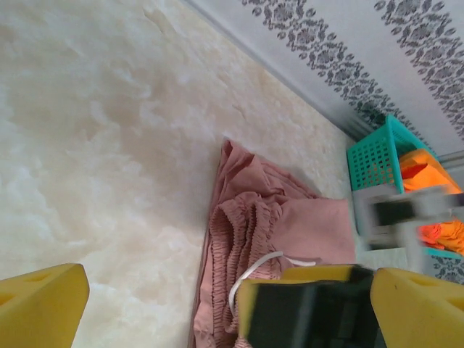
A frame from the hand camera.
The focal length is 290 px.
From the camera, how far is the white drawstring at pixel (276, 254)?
about 30.6 cm
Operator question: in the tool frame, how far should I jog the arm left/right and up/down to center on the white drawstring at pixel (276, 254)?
right: 5.1 cm, then down: 13.7 cm
